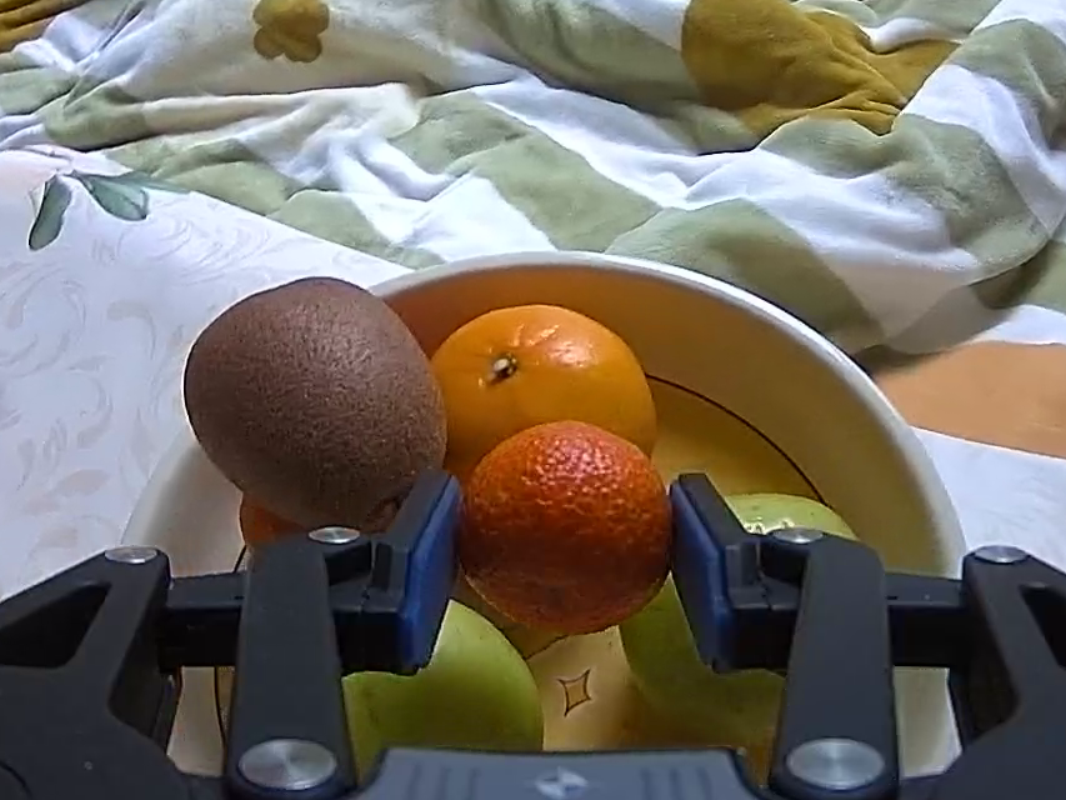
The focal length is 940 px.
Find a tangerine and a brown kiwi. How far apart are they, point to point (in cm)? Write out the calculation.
Tangerine: at (561, 506), depth ~ 12.2 cm
Brown kiwi: at (311, 393), depth ~ 17.8 cm
Difference across the image ~ 4.9 cm
Depth difference = 17.8 - 12.2 = 5.6 cm
Distance = sqrt(difference across the image**2 + depth difference**2) = sqrt(4.9**2 + 5.6**2) = 7.4 cm
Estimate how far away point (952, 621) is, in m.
0.086
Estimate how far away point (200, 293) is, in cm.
29.6
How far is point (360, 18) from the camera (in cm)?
64.5
